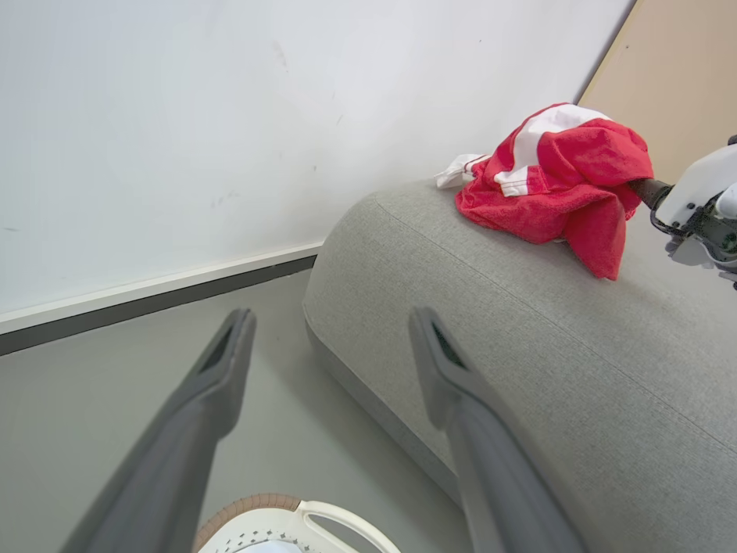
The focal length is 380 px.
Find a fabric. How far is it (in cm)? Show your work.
Position in the image: (546, 194)
Endpoints: (496, 149), (634, 210)
Apparent span = sqrt((634 - 496)**2 + (210 - 149)**2) = 151 px
Real span ~ 16.5 cm
Depth = focal length * real span / apparent span = 380 * 16.5 / 151 = 41.5 cm
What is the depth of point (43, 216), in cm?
46.0
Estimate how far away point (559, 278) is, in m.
0.412
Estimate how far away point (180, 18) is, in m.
0.433
